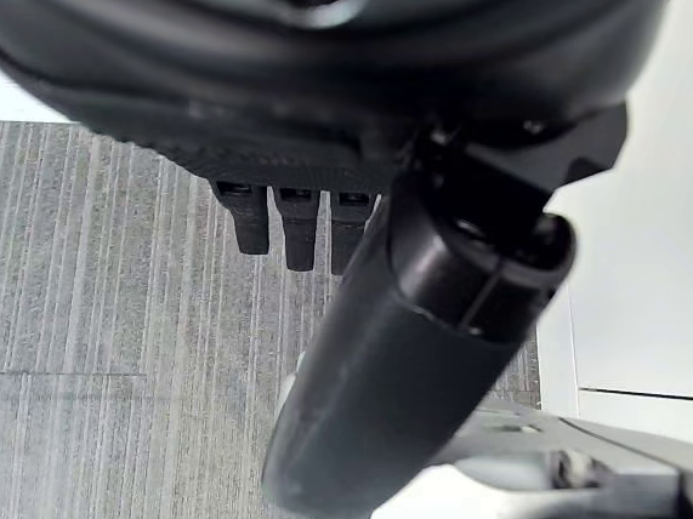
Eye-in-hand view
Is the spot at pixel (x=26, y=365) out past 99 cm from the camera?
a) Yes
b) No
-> b
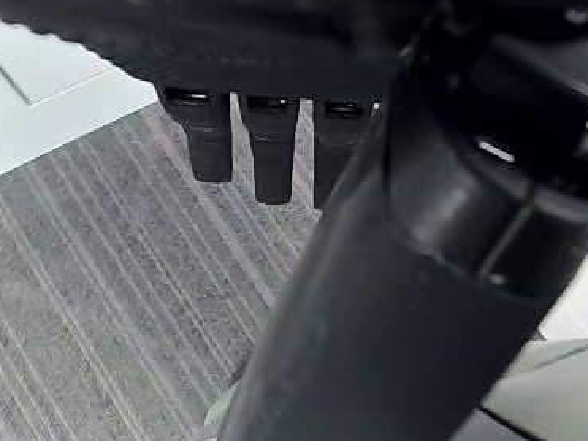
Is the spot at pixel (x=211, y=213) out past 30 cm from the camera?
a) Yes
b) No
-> a
